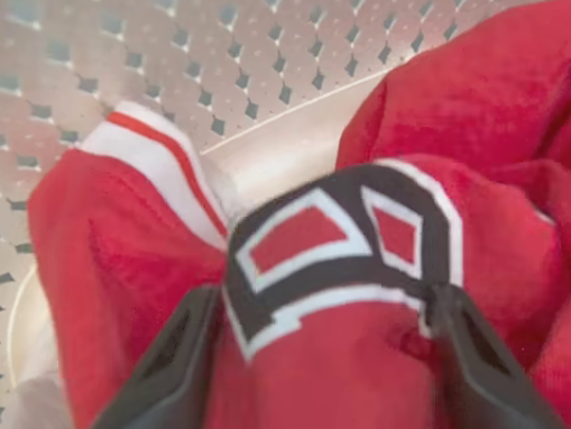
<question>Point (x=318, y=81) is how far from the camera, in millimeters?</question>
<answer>180</answer>
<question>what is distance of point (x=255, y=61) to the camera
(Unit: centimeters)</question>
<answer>15.7</answer>
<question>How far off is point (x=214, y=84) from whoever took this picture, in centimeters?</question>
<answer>15.8</answer>
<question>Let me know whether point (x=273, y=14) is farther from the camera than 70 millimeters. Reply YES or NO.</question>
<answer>YES</answer>
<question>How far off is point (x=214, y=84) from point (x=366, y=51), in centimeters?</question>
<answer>5.0</answer>
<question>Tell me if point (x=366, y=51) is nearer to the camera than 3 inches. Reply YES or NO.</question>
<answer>NO</answer>
